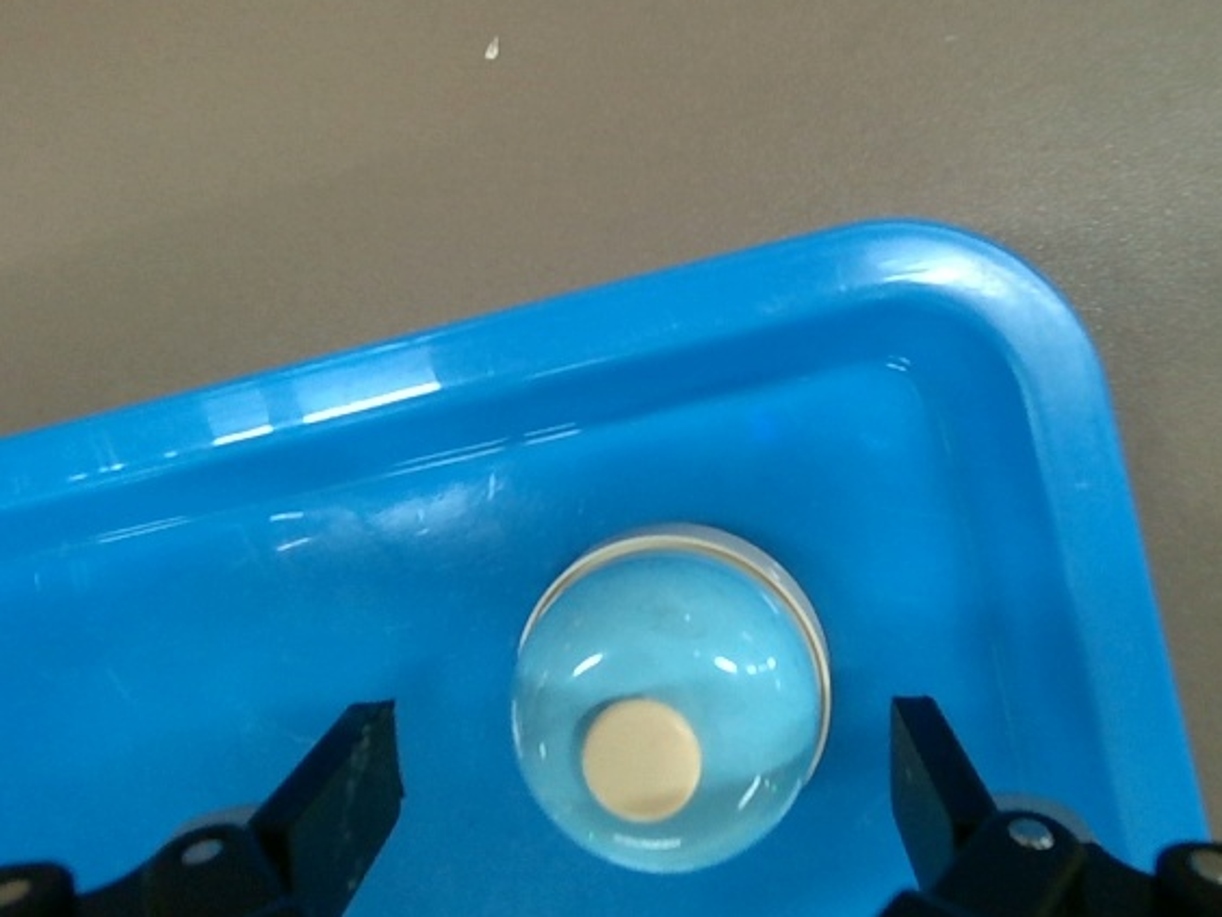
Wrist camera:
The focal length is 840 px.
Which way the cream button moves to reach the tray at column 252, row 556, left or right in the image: left.
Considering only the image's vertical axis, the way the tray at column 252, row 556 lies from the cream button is up.
